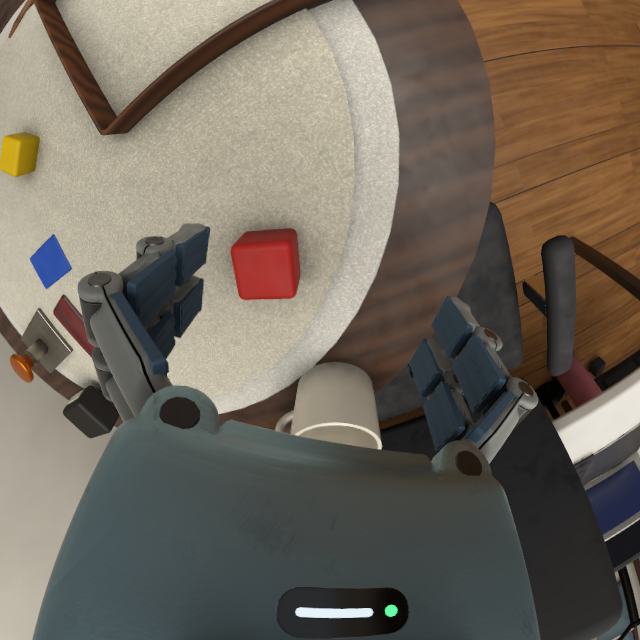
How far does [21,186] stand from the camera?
21.5 centimetres

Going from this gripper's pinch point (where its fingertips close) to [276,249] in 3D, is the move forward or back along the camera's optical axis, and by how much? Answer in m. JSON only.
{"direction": "forward", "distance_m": 0.078}

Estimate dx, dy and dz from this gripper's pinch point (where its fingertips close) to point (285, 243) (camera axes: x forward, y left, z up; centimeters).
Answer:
(7.7, 2.7, 5.0)

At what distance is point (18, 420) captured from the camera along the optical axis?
0.507 m

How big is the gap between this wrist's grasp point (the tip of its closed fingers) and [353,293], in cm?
15.5

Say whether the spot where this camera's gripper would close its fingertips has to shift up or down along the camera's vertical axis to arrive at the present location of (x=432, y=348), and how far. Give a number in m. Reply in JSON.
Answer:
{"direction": "down", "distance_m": 0.024}

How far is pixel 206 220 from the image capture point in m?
0.254

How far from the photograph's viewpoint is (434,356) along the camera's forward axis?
14.5 centimetres

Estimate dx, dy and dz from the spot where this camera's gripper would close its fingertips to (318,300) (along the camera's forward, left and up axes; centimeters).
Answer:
(14.8, 0.2, 1.0)

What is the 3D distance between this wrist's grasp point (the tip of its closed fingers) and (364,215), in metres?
0.141

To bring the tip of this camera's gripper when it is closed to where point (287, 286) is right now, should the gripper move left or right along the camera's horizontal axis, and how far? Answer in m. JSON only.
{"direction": "left", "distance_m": 0.027}

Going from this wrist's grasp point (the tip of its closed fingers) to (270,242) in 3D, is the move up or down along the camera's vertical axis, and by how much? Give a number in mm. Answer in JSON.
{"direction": "up", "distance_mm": 51}

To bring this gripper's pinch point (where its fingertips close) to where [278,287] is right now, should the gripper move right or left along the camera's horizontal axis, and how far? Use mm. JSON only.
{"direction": "left", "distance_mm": 35}

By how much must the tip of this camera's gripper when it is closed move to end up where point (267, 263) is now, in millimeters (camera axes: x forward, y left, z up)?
(84, 42, 36)

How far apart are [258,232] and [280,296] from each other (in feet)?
0.201

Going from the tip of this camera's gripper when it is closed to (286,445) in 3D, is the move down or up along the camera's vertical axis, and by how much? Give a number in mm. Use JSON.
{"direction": "down", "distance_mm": 34}

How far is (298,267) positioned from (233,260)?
0.060 meters

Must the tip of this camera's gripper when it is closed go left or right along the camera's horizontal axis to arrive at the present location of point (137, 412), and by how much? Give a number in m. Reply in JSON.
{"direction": "left", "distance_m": 0.039}

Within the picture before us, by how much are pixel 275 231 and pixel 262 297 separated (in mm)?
59

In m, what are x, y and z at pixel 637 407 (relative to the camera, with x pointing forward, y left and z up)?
(0.467, -0.889, -0.245)
